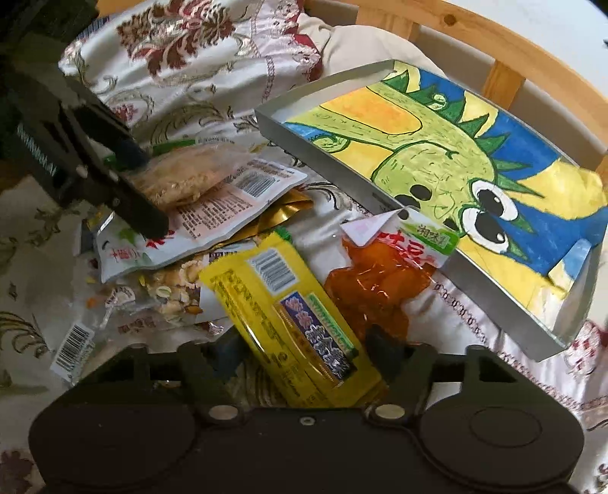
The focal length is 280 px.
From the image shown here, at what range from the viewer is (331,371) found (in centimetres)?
13.4

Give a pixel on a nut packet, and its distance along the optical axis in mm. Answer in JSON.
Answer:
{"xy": [167, 296], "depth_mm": 143}

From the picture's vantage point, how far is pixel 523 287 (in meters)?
0.178

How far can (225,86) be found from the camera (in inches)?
10.93

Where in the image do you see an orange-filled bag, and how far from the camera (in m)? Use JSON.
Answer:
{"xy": [380, 285], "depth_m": 0.164}

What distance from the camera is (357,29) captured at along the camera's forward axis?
338 millimetres

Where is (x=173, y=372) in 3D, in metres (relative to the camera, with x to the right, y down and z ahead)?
(-0.042, 0.035, 0.077)

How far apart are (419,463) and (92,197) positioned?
150 mm

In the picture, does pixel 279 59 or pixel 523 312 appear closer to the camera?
pixel 523 312

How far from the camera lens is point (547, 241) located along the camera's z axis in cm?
19.8

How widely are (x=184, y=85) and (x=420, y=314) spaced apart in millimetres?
331

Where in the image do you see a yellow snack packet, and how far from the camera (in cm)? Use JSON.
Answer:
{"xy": [289, 315], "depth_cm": 14.2}

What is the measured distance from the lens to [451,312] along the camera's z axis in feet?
0.580

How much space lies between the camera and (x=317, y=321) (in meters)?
0.144

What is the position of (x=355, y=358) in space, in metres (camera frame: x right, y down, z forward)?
(0.025, 0.049, 0.139)

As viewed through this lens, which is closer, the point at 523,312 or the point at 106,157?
the point at 523,312

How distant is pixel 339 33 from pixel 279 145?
0.255 meters

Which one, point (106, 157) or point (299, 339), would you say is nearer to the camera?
point (299, 339)

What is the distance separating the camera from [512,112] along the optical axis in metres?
0.269

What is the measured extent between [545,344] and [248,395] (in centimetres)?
19.1

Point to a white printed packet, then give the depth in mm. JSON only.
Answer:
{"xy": [236, 205], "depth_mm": 179}
